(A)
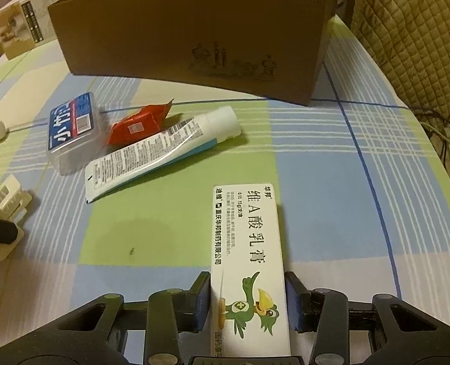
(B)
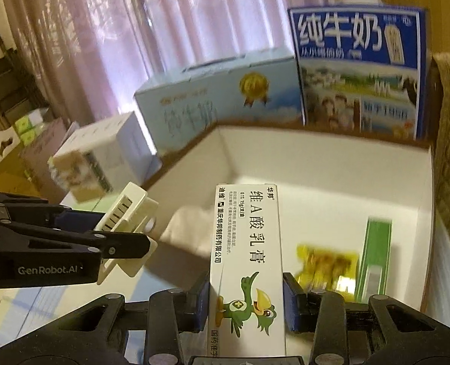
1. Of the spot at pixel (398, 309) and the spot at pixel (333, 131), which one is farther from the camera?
The spot at pixel (333, 131).
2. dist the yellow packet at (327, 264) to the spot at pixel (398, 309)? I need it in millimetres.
259 mm.
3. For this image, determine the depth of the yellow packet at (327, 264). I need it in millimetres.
313 mm.
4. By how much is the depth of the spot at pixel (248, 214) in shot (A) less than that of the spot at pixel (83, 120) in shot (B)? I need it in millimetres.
1532 mm.
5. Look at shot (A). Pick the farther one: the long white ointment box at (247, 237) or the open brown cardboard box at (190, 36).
The open brown cardboard box.
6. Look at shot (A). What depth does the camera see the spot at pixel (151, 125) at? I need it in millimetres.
235 mm.
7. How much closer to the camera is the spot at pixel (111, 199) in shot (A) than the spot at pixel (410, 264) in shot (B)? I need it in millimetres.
73 mm.
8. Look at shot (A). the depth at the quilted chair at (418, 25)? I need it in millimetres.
502 mm.
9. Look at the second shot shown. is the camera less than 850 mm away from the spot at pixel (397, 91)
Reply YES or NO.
YES.
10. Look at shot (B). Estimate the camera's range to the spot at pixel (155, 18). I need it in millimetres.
1229 mm.
